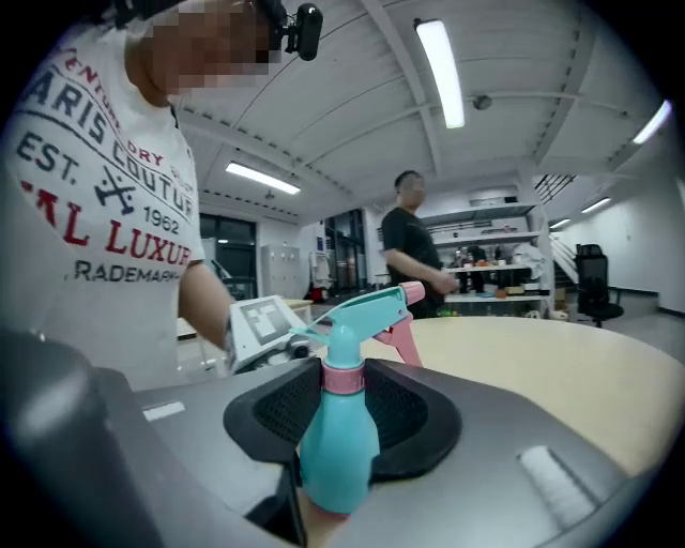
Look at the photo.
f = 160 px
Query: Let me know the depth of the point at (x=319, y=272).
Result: 4.86 m
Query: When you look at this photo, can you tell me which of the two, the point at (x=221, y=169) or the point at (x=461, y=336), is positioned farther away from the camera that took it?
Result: the point at (x=221, y=169)
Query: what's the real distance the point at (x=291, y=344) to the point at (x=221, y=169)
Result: 3.21 m
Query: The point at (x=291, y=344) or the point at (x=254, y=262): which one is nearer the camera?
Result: the point at (x=291, y=344)
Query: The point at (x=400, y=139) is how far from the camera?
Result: 1.82 m
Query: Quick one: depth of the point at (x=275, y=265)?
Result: 3.46 m
